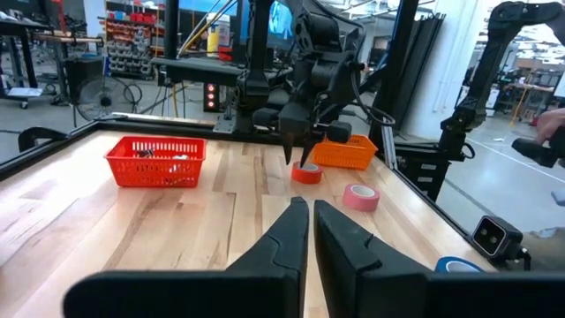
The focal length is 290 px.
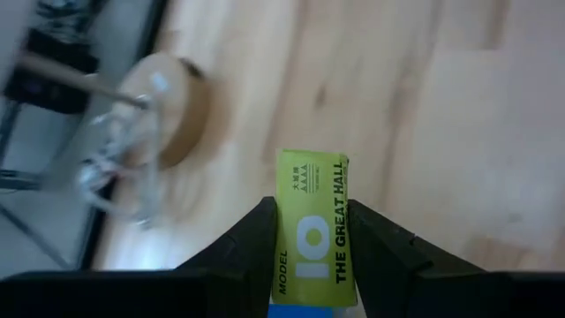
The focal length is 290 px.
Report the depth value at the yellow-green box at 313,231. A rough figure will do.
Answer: The camera is 0.09 metres from the yellow-green box at 313,231.
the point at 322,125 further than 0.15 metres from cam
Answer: yes
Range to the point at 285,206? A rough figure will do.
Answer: The camera is 0.10 metres from the point at 285,206.
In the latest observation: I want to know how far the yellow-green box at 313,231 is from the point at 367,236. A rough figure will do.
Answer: It's about 0.02 metres.
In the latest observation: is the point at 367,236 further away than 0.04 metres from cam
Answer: yes
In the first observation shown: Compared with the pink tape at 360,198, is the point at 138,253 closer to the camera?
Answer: yes
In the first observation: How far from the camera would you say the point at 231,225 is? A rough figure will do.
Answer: Roughly 0.43 metres from the viewpoint.
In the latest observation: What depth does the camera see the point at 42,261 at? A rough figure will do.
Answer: Depth: 2.08 metres.
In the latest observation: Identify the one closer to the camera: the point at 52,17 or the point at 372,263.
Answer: The point at 372,263, I think.
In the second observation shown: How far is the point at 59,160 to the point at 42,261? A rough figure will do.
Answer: approx 0.78 metres
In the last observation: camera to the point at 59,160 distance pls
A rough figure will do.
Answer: It's roughly 2.29 metres from the lens.
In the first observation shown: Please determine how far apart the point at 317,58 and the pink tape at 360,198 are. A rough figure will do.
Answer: 0.25 metres
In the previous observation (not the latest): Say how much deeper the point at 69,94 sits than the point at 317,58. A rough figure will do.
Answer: Just about 2.47 metres.
